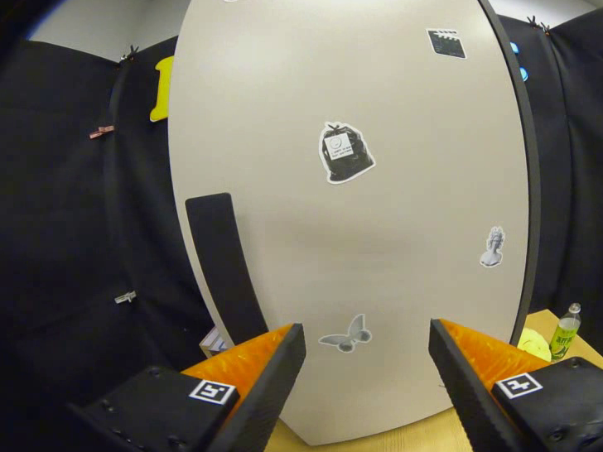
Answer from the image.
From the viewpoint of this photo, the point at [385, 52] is 22.0 cm away.
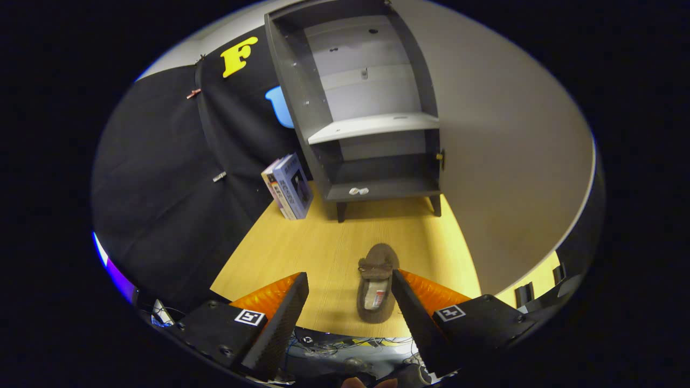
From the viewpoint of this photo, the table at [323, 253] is 52.1 cm away.
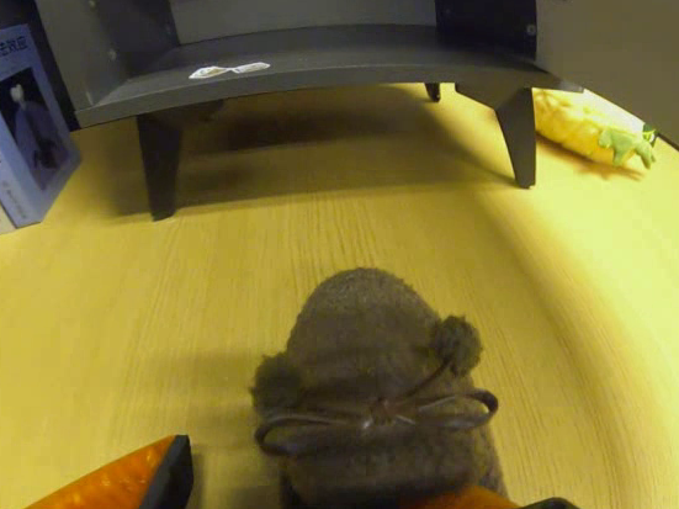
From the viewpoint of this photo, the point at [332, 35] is 37.6 cm away.
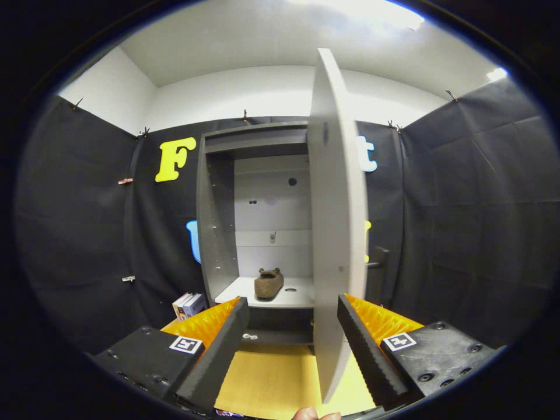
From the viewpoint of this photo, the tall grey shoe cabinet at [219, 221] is 68.3 cm away.
